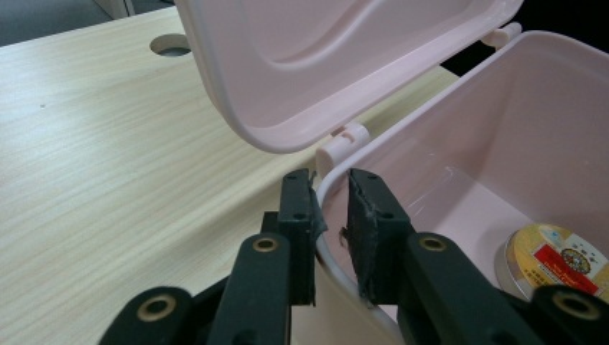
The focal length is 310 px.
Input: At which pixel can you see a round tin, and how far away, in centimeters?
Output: 555,255, 22cm
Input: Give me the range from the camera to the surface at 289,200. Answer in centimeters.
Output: approx. 8cm
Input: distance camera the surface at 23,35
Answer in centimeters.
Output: approx. 132cm
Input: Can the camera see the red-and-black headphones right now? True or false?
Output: false
